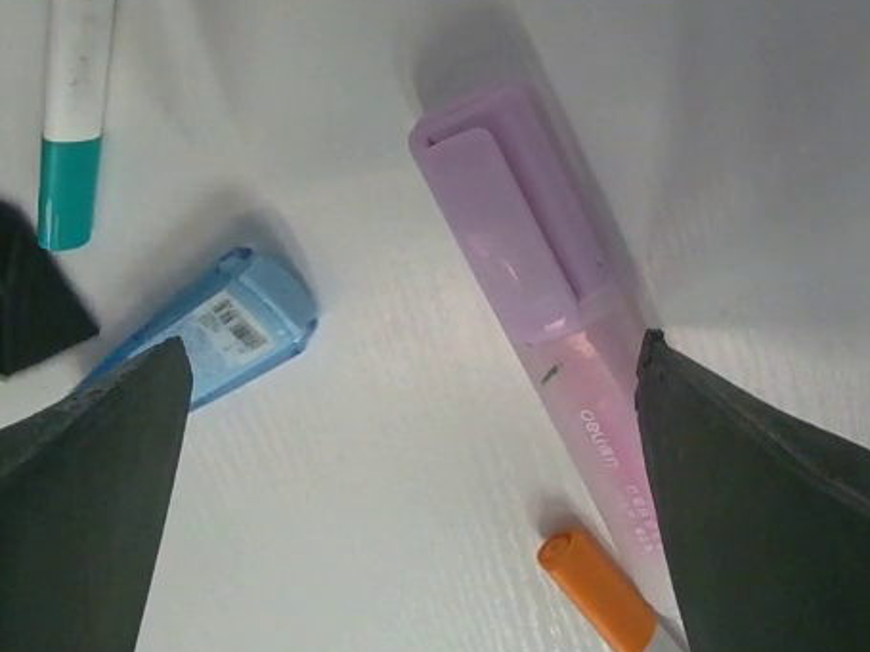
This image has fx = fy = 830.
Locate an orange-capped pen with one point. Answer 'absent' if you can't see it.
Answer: [607, 597]
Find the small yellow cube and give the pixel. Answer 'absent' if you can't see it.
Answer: absent
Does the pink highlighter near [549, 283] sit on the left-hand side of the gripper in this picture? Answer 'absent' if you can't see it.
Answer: nope
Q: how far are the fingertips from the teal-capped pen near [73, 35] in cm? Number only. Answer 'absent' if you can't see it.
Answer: 9.7
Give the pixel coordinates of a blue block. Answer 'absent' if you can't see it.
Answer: [224, 326]
